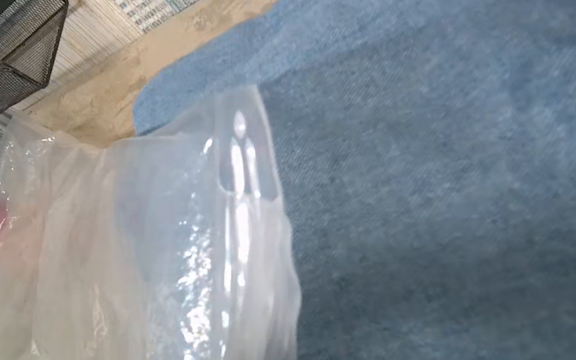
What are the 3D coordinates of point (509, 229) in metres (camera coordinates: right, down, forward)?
(0.053, 0.012, 0.108)

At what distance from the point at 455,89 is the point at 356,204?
0.134ft

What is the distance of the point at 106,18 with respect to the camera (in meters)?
0.547

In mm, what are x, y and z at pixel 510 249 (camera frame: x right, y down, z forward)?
(53, 16, 106)

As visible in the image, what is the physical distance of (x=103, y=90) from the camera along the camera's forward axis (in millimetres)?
553

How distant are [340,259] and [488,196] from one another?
0.134 feet

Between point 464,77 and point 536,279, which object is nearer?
point 536,279

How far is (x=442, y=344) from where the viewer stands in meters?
0.103

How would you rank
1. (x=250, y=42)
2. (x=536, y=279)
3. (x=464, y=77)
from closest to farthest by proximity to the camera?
(x=536, y=279)
(x=464, y=77)
(x=250, y=42)

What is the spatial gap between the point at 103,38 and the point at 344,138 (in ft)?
1.832

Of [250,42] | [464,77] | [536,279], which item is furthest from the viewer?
[250,42]

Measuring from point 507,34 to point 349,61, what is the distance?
45 mm

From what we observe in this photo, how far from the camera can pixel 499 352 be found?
0.097 metres

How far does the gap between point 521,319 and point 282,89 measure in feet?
0.327

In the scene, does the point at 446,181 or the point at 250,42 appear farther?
the point at 250,42

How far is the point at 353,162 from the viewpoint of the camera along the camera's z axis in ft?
0.435

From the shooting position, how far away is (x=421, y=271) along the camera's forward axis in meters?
0.112

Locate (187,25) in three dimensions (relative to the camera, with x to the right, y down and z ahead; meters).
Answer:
(-0.122, -0.170, 0.482)

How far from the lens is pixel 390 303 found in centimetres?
11.2

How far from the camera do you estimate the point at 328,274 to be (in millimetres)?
122

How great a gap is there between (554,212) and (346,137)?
2.26 inches

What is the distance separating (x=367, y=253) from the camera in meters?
0.120

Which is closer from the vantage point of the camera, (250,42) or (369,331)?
(369,331)
